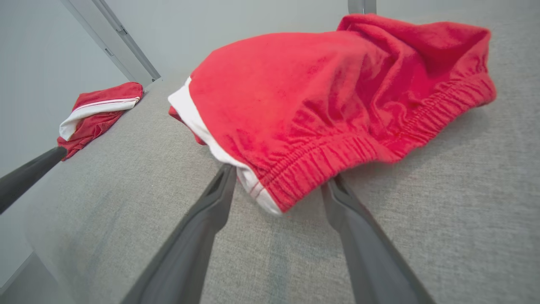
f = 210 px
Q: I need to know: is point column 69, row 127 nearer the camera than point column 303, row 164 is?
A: no
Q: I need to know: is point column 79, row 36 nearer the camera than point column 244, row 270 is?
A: no
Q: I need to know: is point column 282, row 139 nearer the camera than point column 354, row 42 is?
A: yes
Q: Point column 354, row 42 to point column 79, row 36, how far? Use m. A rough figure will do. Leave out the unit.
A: 1.17
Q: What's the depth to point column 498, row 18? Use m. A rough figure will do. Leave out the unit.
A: 0.21
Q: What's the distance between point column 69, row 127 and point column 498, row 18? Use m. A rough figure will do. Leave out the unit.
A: 0.67
